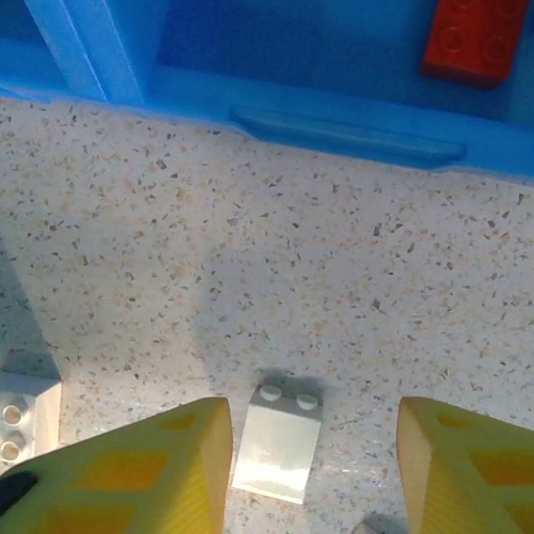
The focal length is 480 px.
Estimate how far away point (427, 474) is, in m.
0.071
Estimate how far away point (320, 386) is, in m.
0.213
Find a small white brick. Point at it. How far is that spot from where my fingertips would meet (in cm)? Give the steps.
Where the fingertips would meet: at (313, 422), depth: about 9.3 cm
Small white brick: at (278, 442), depth: about 20.0 cm
Ahead = object depth - fingertip depth = 20.0 - 9.3 = 10.7 cm
Right of the fingertips: about -1.3 cm
Down from the fingertips: about 4.8 cm
Straight-line distance = sqrt(ahead^2 + right^2 + down^2) = sqrt(10.7^2 + (-1.3)^2 + 4.8^2) = 11.8 cm
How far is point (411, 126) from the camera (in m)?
0.148
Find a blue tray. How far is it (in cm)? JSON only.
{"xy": [342, 138], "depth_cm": 15.9}
